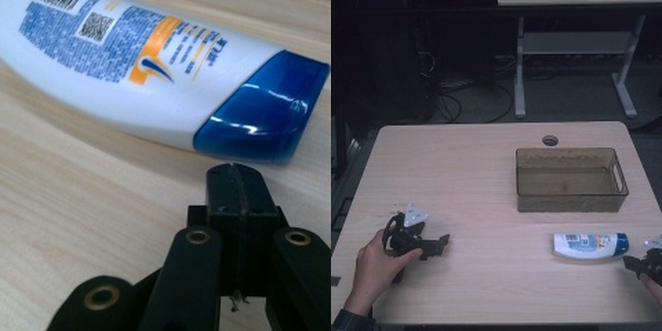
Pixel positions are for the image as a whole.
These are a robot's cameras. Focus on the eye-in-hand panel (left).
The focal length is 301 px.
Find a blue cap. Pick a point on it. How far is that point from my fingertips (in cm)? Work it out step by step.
Where the fingertips would meet: pixel (224, 183), depth ~ 11.2 cm
Blue cap: pixel (262, 109), depth ~ 10.9 cm
Ahead = object depth - fingertip depth = 10.9 - 11.2 = -0.3 cm
Right of the fingertips ~ 1.4 cm
Down from the fingertips ~ -2.7 cm
Total distance = sqrt(ahead**2 + right**2 + down**2) = sqrt((-0.3)**2 + 1.4**2 + (-2.7)**2) = 3.1 cm
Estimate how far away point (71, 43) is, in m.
0.127
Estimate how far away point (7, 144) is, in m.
0.151
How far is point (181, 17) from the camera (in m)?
0.126
